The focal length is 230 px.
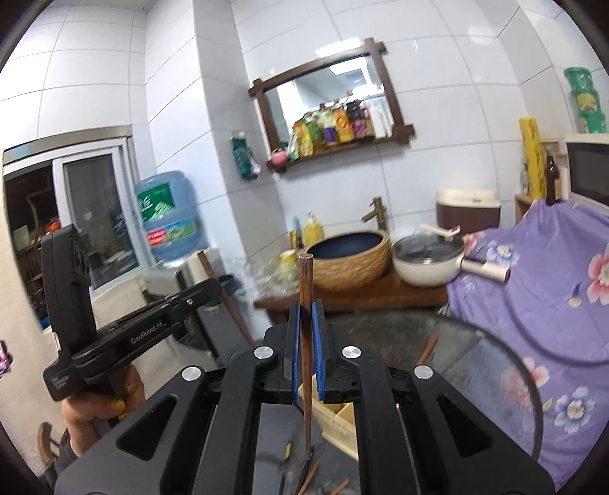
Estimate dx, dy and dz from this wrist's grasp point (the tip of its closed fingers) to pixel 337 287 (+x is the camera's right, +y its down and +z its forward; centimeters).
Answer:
(12.3, 12.3, 74.9)

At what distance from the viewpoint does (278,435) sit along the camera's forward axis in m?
0.359

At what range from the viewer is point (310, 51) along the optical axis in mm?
943

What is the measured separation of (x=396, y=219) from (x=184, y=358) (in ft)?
4.473

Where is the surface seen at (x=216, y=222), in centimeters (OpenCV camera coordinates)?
(-40.8, -10.7, 102.6)

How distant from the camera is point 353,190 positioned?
44.98 inches

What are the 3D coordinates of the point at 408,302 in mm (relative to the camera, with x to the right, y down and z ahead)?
(349, 191, 713)

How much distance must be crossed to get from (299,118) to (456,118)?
2.663 feet

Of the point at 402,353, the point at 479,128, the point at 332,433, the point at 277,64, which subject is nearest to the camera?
the point at 332,433

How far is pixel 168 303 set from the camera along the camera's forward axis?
134 millimetres

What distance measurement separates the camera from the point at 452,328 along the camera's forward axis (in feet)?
1.681

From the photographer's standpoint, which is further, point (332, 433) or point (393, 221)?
point (393, 221)

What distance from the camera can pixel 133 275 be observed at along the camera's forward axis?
0.958 m

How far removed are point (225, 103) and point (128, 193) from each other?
689 mm

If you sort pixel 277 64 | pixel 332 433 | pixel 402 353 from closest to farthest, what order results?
1. pixel 332 433
2. pixel 402 353
3. pixel 277 64

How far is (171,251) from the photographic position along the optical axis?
92.4cm

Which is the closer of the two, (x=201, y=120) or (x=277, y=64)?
(x=201, y=120)

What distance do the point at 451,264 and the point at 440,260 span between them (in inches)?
1.76

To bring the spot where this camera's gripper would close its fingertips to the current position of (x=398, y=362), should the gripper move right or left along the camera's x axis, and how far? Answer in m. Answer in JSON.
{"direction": "right", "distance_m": 0.225}

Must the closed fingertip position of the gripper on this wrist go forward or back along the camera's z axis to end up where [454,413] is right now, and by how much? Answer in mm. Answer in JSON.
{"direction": "back", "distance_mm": 84}

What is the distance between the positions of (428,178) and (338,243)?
549 millimetres

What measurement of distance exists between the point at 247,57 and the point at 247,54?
2.5cm

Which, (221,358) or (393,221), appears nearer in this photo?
(221,358)

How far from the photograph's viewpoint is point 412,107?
2.894 ft

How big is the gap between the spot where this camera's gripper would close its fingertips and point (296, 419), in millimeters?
423

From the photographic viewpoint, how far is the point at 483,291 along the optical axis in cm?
57.8

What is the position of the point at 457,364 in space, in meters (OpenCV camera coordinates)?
(0.347, 0.268, 0.396)
